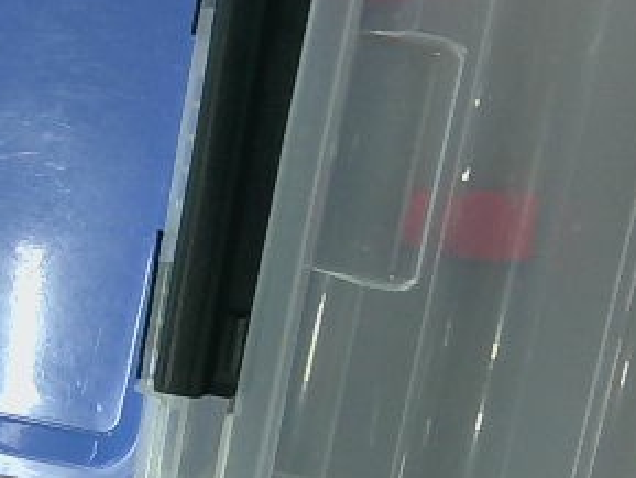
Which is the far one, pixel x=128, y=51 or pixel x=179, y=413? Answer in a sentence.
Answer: Pixel x=128, y=51 is deeper.
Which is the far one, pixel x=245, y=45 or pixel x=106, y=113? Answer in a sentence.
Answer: Pixel x=106, y=113 is deeper.
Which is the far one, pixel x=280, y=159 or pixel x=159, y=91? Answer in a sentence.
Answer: Pixel x=159, y=91 is deeper.
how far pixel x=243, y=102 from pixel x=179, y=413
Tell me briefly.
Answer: Estimated: 0.110 m.
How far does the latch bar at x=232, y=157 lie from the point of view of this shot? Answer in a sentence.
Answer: I'd say 0.348 m.
